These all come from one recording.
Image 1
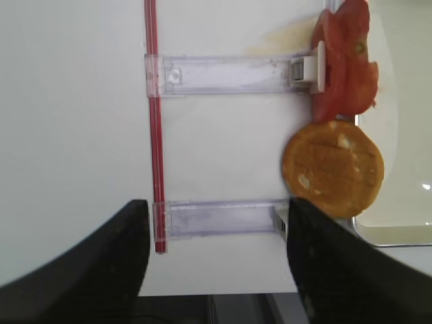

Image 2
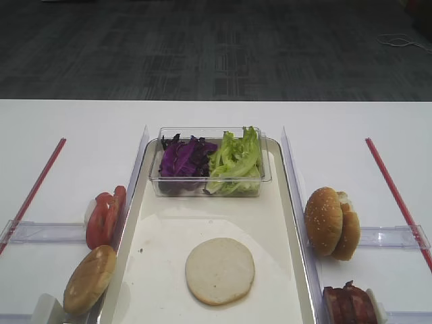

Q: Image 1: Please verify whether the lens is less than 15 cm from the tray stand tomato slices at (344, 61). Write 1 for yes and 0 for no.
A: 0
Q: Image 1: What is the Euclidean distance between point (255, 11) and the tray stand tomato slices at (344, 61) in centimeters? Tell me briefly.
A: About 9.9 cm.
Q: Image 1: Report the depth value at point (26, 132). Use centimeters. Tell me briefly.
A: Around 31.5 cm.
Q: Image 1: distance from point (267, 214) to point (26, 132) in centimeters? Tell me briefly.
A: Close to 24.5 cm.
